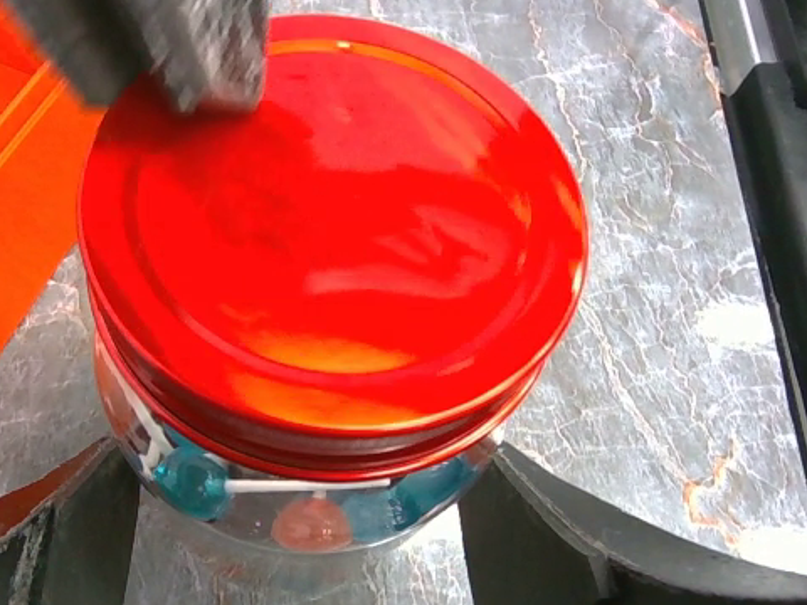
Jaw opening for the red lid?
59 millimeters.
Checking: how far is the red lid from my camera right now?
75 millimeters.
